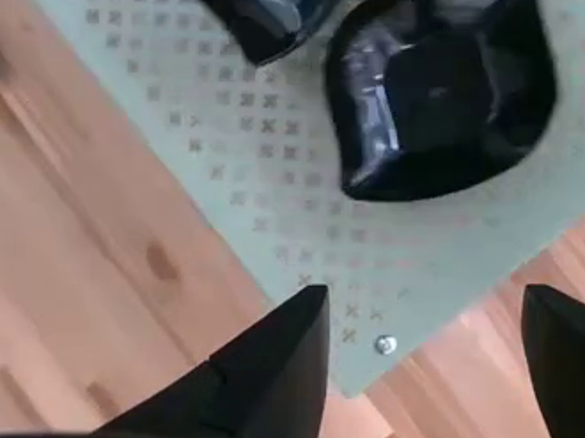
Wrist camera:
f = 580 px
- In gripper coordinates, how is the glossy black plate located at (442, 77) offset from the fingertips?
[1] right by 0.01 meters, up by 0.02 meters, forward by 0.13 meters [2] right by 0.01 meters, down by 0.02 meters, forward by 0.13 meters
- 1
